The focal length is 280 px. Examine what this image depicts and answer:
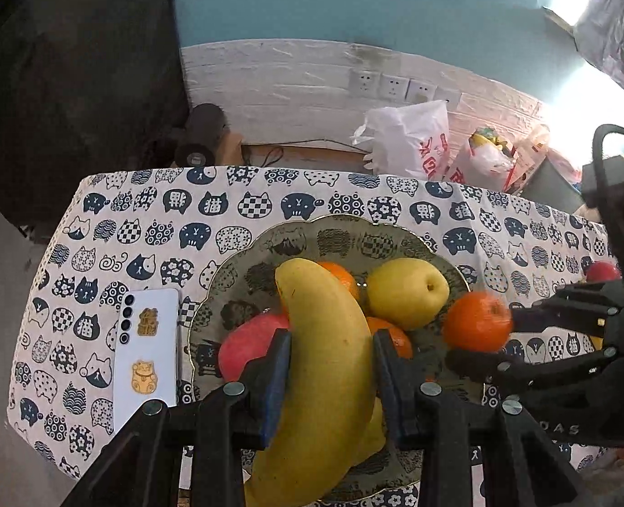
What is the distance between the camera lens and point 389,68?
637mm

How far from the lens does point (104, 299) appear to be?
0.253m

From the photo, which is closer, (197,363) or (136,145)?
(197,363)

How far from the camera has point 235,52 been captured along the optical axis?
24.41 inches

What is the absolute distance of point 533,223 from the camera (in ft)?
1.055

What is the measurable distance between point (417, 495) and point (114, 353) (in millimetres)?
323

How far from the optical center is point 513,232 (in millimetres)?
312

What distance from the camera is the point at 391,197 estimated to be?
32.7 centimetres

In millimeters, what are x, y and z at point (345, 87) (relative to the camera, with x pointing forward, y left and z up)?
(709, -90, 487)

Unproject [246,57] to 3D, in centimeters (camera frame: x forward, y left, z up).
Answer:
(63.7, 19.5, 56.1)

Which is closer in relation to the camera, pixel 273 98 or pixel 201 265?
pixel 201 265

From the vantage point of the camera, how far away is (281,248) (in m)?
0.297

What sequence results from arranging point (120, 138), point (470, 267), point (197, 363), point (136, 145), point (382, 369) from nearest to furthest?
point (382, 369) → point (197, 363) → point (470, 267) → point (120, 138) → point (136, 145)

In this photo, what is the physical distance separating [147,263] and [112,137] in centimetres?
41.1

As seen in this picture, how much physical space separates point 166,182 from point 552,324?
1.398 feet

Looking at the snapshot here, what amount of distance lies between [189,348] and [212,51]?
79.6 cm

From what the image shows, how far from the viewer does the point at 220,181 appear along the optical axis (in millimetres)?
330

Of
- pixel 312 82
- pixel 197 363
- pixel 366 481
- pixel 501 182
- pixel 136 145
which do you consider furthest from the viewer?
pixel 312 82

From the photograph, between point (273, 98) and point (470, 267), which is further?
point (273, 98)

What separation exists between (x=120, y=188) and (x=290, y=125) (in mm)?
633

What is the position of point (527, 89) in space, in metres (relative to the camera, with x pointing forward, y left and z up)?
(0.566, -0.668, 0.538)

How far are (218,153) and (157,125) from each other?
0.209 metres

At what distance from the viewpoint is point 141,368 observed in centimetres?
21.6
